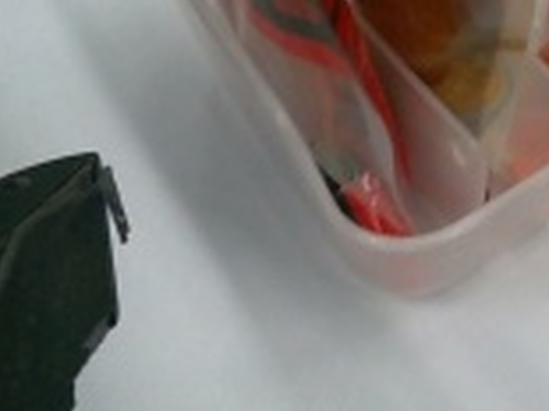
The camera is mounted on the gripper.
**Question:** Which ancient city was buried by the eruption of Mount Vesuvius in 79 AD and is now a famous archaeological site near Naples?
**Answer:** The city was Pompeii.

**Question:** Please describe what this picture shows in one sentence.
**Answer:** A translucent plastic container holding red and orange items rests on a white surface, with a dark gripper part visible at the left.

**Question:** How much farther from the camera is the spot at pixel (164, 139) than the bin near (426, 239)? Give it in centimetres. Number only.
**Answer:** 9.1

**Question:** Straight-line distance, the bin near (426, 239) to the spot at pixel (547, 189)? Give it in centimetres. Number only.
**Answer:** 3.8

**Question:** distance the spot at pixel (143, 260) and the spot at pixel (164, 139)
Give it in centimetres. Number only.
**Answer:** 4.5

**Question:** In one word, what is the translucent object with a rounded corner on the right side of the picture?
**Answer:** Container

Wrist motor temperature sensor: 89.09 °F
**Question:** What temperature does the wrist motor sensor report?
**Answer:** The wrist motor sensor reports a temperature of 89.09 °F.

